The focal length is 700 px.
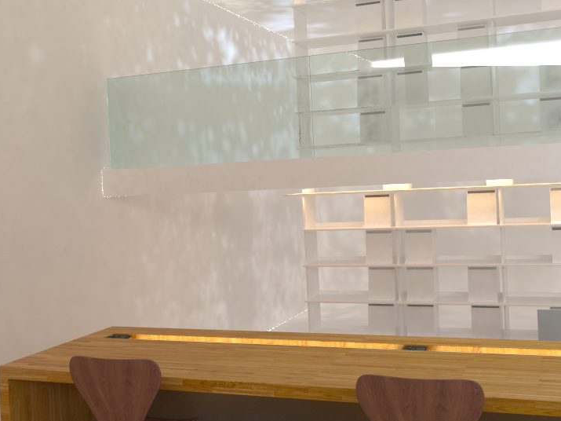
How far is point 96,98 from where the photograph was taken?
19.0 feet

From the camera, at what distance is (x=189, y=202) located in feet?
23.4

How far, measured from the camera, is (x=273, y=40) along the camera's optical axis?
9263mm

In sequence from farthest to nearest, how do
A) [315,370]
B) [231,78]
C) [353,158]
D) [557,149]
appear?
[231,78] → [353,158] → [557,149] → [315,370]

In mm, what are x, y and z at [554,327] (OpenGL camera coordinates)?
(1817, -778, -4571)

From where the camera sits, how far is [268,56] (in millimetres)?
9106

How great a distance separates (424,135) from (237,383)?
2.91m

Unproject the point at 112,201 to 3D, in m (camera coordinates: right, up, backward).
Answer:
(-1.42, 0.08, -5.95)

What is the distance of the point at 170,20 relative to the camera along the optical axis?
688cm

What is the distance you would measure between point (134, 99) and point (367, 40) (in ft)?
7.06

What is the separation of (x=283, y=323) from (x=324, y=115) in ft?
15.4

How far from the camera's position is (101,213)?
5812 mm

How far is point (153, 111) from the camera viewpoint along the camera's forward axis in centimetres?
573

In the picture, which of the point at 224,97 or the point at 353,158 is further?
the point at 224,97

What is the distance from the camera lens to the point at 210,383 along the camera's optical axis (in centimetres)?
252

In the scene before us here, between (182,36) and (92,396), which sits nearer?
(92,396)

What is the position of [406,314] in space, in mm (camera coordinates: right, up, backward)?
(1147, -948, -6344)

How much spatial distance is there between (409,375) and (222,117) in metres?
3.46

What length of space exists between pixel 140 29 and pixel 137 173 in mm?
1525

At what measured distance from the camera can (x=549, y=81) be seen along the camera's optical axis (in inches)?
179

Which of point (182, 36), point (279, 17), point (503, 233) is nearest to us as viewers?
point (503, 233)

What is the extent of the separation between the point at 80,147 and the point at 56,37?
2.82 ft

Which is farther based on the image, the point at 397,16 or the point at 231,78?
the point at 397,16
